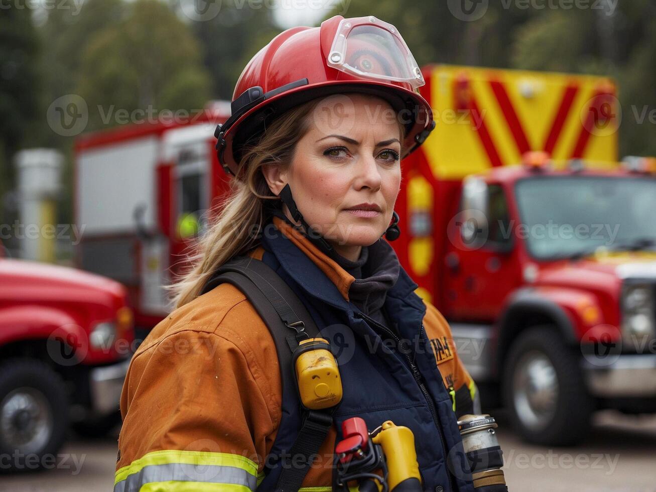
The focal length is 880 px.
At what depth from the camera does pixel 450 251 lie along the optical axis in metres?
8.05

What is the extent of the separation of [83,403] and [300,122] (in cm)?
492

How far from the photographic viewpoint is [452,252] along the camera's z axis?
8016 mm

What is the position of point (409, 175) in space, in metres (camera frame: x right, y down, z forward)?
(0.75, -0.65, 8.12)

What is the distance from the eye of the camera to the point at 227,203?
7.95ft

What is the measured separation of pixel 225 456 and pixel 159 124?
28.9 ft

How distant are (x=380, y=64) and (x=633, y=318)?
4906 millimetres

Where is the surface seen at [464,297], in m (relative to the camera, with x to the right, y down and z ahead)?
(1.23, 0.47, 7.96)

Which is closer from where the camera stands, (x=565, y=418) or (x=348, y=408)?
(x=348, y=408)

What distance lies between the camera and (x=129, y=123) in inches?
1375

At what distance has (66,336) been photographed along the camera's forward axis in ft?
21.1

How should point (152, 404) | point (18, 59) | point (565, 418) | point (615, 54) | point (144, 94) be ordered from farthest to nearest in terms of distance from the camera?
1. point (144, 94)
2. point (18, 59)
3. point (615, 54)
4. point (565, 418)
5. point (152, 404)

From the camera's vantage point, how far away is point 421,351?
212cm

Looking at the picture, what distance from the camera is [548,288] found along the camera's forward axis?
7.07 metres

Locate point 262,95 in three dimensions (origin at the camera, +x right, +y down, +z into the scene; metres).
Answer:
(-0.16, -0.37, 2.19)

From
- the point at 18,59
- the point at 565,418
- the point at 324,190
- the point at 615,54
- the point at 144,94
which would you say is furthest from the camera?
the point at 144,94

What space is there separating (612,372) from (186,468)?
531 centimetres

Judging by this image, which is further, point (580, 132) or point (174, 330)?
point (580, 132)

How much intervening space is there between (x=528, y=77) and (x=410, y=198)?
6.39 feet

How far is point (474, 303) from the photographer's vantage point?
311 inches

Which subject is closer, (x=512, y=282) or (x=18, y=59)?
(x=512, y=282)

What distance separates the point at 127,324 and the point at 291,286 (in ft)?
17.0

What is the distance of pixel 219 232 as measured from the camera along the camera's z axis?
2271 millimetres
